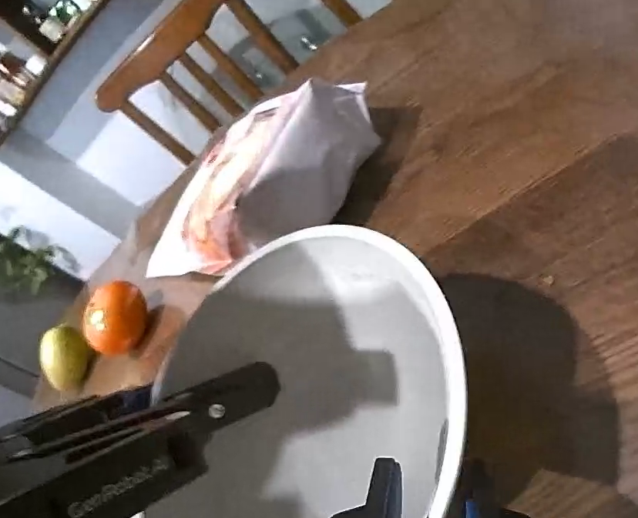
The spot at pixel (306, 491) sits 168 millimeters from the camera.
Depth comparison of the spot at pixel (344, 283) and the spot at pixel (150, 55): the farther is the spot at pixel (150, 55).
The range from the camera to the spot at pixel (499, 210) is 188 millimeters.
